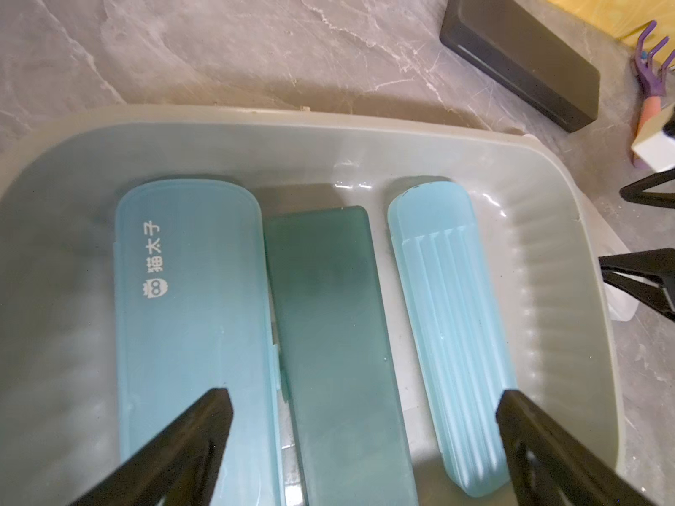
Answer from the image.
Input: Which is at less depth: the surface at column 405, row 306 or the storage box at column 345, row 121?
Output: The storage box at column 345, row 121
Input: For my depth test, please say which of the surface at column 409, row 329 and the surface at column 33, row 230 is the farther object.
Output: The surface at column 409, row 329
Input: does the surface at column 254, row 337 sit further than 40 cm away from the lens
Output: No
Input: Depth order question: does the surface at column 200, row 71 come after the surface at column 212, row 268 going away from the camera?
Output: Yes
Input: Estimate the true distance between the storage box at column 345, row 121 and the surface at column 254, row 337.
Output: 12.8 cm
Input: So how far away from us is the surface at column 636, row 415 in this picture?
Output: 29.0 cm
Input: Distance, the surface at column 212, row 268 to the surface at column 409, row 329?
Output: 14.6 cm
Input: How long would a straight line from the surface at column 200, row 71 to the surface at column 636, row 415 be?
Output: 51.9 cm
